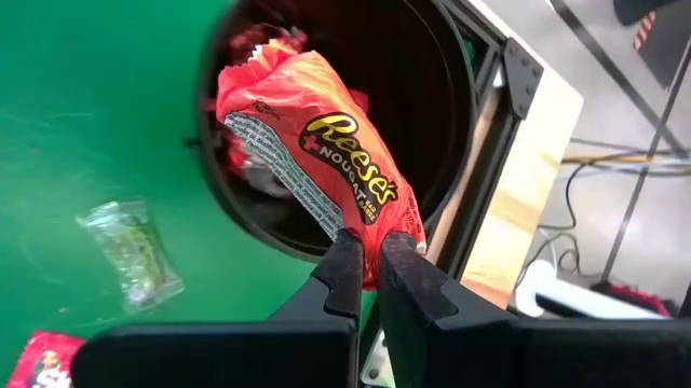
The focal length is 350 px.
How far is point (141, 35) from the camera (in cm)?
22.0
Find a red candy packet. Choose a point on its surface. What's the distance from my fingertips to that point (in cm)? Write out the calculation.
Where the fingertips would meet: pixel (377, 252), depth ≈ 10.9 cm
Red candy packet: pixel (288, 109), depth ≈ 9.9 cm
Forward = object depth - fingertip depth = 9.9 - 10.9 = -1.0 cm
Right of the fingertips ≈ -2.6 cm
Down from the fingertips ≈ -4.2 cm
Total distance = sqrt(forward^2 + right^2 + down^2) = sqrt((-1.0)^2 + (-2.6)^2 + (-4.2)^2) = 5.0 cm
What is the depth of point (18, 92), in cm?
19.7
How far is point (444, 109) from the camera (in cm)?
21.1
